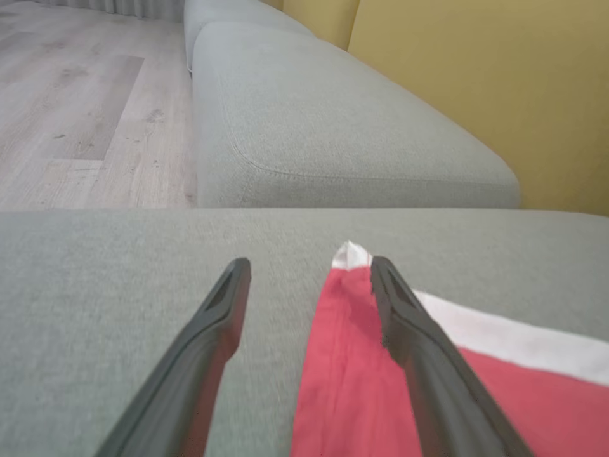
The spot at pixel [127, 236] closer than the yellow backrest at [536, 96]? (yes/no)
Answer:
yes
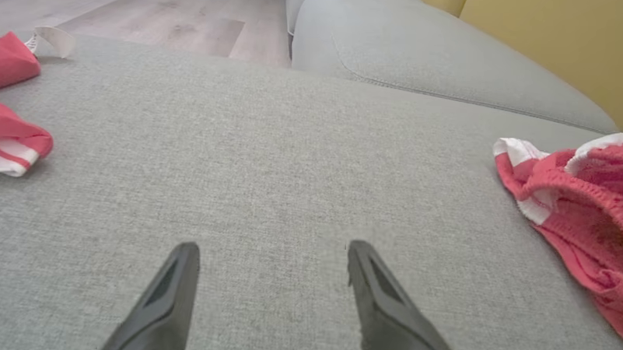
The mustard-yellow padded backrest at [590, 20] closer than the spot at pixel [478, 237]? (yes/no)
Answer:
no
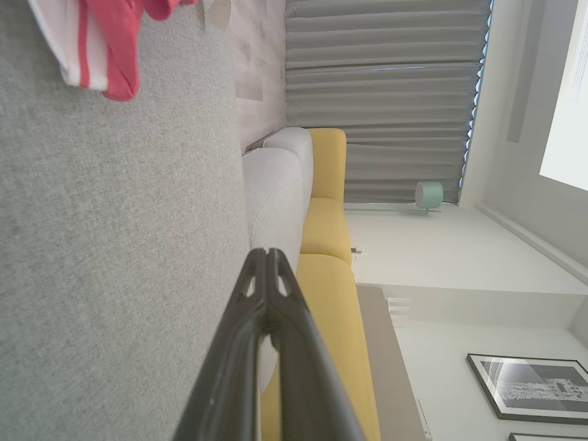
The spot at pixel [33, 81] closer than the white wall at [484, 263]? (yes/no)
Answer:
yes
